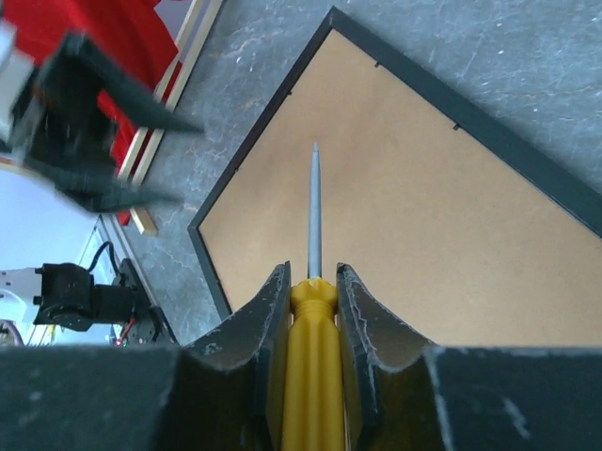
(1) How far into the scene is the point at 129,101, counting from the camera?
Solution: 35.3 centimeters
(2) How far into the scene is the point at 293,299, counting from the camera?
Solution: 12.0 centimeters
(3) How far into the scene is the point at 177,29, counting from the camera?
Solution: 68.8 centimeters
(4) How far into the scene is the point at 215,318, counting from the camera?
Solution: 52.7 centimeters
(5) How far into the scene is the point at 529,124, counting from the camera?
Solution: 29.4 centimeters
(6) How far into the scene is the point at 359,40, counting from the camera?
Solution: 41.0 centimeters
